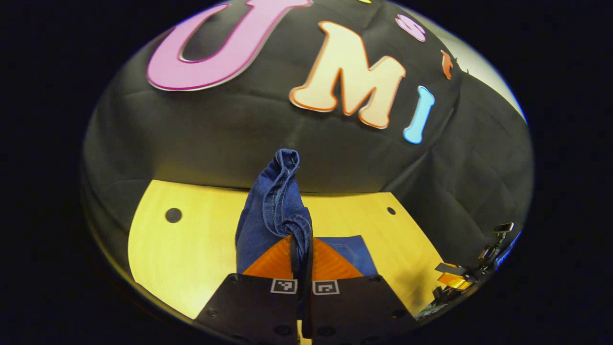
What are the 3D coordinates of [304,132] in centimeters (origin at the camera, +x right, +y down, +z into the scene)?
(-0.2, -12.0, 35.8)

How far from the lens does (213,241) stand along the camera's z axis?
10.41 inches

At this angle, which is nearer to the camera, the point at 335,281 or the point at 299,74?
the point at 335,281

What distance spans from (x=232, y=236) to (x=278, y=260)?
0.27 meters

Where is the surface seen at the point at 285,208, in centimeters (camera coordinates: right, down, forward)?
(-2.2, 4.0, 15.9)

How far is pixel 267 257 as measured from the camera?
0.09 meters

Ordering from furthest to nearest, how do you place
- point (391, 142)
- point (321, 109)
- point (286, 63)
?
point (391, 142), point (321, 109), point (286, 63)

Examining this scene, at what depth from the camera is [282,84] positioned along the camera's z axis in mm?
257

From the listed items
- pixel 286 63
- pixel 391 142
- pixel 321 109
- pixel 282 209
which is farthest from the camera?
pixel 391 142

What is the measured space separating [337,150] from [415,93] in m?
0.40

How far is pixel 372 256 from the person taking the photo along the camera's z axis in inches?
14.78

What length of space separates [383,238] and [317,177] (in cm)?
34.8

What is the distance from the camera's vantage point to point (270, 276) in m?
0.07

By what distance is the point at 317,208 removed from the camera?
49.0cm

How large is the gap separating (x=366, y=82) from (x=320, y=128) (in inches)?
7.37

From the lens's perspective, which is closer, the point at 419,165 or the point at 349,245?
the point at 349,245

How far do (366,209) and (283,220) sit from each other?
51.6cm

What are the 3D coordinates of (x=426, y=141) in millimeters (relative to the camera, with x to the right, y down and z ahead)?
(601, -191, 571)

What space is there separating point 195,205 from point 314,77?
44.7cm

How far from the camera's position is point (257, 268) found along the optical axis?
0.258 feet

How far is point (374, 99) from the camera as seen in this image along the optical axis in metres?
0.34

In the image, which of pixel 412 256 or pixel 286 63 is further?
pixel 412 256

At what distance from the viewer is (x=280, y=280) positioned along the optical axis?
2.56 inches
